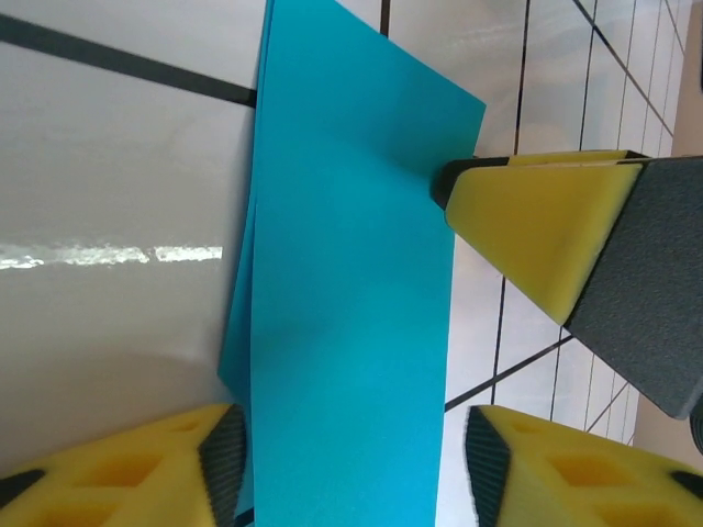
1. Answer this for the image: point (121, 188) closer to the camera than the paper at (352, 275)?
yes
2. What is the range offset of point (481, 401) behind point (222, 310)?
About 109 mm further away.
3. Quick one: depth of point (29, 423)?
Close to 71 mm.
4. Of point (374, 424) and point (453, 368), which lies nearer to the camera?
Going with point (374, 424).
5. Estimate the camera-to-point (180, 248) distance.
Around 86 mm.
